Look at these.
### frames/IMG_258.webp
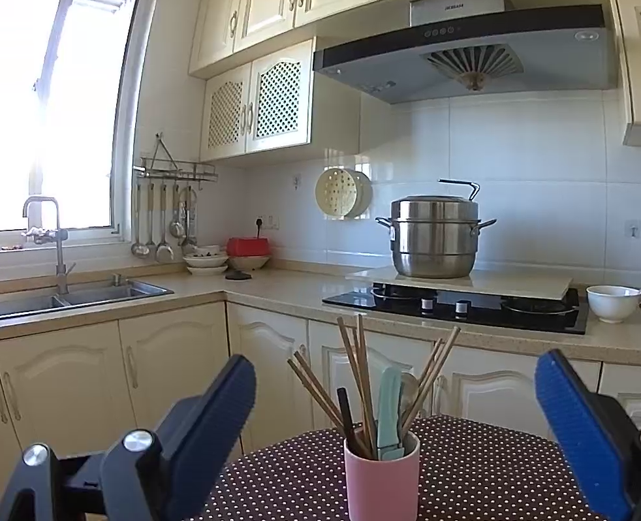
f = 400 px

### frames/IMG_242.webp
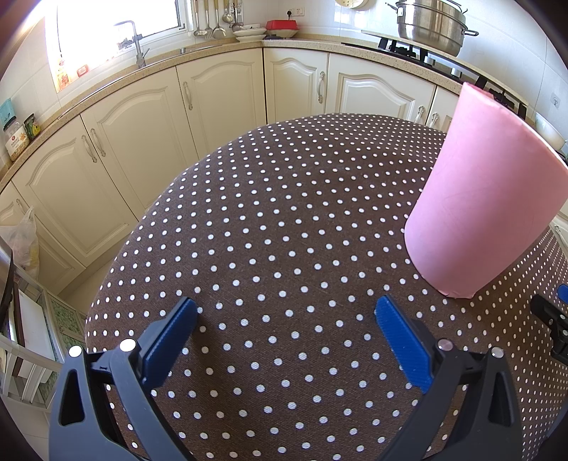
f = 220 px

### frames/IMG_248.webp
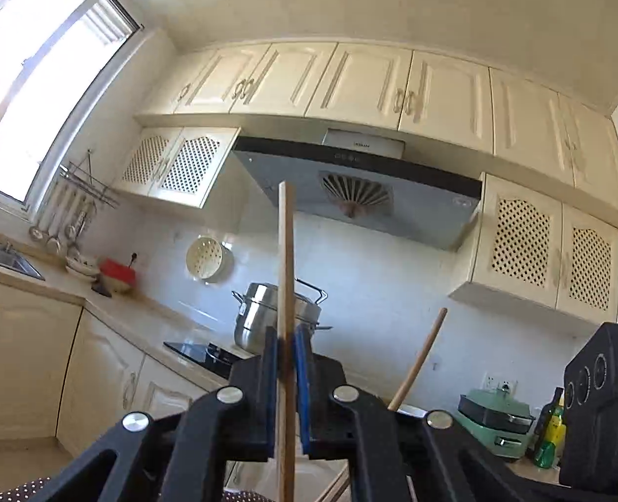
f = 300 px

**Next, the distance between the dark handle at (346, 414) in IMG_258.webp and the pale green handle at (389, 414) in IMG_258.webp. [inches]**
around 2.0 in

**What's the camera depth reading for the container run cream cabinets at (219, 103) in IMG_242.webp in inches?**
around 32.5 in

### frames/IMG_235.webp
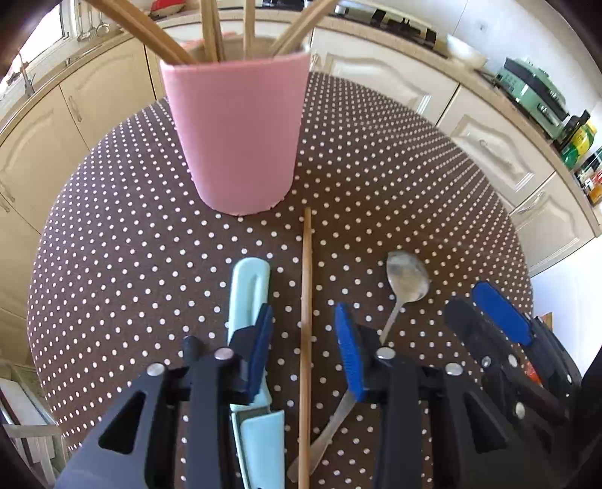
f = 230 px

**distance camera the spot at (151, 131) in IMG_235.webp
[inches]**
around 7.2 in

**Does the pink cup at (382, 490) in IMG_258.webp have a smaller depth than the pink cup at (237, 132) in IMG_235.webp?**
no

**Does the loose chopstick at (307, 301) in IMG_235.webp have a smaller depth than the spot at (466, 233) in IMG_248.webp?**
yes

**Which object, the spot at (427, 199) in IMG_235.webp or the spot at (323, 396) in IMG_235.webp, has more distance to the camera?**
the spot at (427, 199) in IMG_235.webp

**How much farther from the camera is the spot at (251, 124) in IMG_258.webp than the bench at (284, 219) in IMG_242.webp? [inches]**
60.2 in

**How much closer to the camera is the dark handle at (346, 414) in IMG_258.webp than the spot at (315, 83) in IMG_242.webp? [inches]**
12.1 in

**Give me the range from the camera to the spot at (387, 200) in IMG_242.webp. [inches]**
around 6.1 in

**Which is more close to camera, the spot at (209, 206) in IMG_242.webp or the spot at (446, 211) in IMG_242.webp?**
the spot at (446, 211) in IMG_242.webp

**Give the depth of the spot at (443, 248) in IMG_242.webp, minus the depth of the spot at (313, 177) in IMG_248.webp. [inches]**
-39.1 in

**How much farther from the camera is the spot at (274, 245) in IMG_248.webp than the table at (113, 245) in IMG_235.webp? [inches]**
52.3 in

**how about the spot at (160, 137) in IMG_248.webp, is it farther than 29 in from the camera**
yes

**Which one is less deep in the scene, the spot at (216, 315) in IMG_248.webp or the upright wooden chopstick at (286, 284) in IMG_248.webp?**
the upright wooden chopstick at (286, 284) in IMG_248.webp

